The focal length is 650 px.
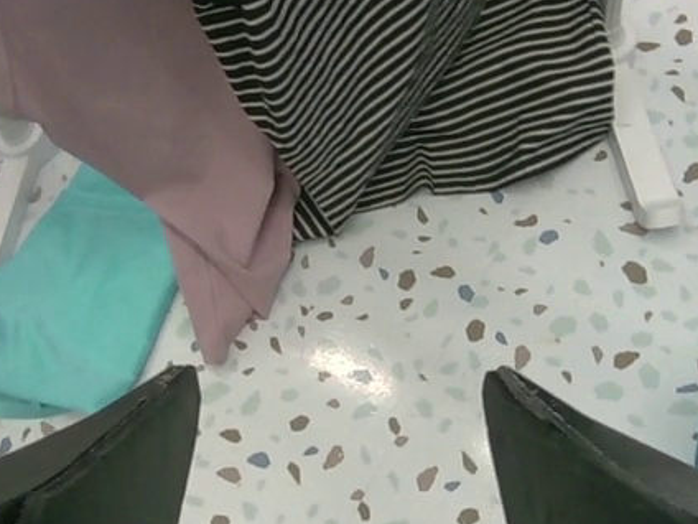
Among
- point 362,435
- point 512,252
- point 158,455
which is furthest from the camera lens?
point 512,252

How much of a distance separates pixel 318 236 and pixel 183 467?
1.406ft

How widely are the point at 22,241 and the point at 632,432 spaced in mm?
580

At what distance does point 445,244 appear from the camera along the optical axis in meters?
0.55

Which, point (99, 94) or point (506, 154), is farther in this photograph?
point (506, 154)

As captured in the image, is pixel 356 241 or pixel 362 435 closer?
pixel 362 435

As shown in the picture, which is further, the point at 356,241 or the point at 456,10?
the point at 356,241

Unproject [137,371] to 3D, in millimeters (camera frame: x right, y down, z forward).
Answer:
(-180, 93, 545)

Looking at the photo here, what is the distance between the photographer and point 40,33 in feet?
1.25

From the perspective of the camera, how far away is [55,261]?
1.967 ft

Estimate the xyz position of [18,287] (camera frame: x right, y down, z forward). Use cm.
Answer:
(-30.4, 2.4, 59.1)

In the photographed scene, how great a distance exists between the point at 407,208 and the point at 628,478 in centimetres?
49.4

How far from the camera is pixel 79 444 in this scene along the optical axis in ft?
0.31

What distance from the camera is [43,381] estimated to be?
53.2 cm

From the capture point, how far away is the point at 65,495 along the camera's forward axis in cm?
8.0

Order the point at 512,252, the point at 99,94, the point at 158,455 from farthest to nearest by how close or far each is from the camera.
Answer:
the point at 512,252, the point at 99,94, the point at 158,455

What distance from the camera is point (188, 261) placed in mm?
535

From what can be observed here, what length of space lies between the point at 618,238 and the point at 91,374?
1.457 feet

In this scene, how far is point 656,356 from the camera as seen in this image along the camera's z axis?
1.544 feet

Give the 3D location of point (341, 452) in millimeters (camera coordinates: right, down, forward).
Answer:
(-6, 146, 488)

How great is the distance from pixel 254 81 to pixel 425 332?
228 millimetres

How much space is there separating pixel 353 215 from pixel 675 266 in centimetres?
26.4

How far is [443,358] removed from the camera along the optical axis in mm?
504
